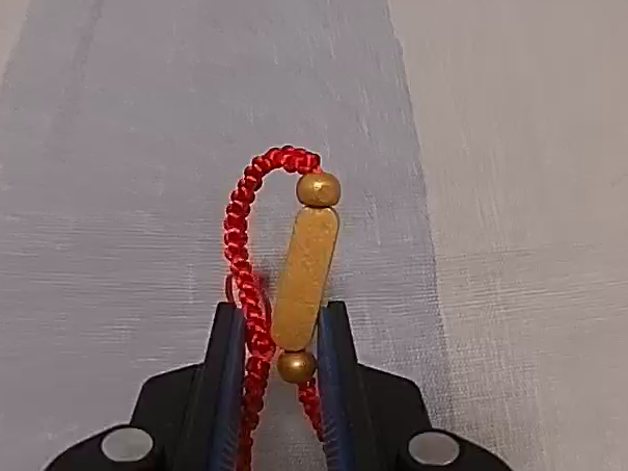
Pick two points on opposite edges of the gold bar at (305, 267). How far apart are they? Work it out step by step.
Physical span ≈ 2.8 cm
Edges: (285, 349), (320, 208)
Span in pixels = √((320 − 285)² + (349 − 208)²) = 145 px
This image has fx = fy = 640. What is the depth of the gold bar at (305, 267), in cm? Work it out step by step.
Depth = focal length × physical span / span in pixels = 640 × 2.8 / 145 = 12.4 cm
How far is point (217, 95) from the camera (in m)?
0.221
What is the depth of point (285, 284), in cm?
12.0
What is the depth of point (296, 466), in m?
0.161
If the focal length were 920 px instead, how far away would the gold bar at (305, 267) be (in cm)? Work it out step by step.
Depth = focal length × physical span / span in pixels = 920 × 2.8 / 145 = 17.8 cm
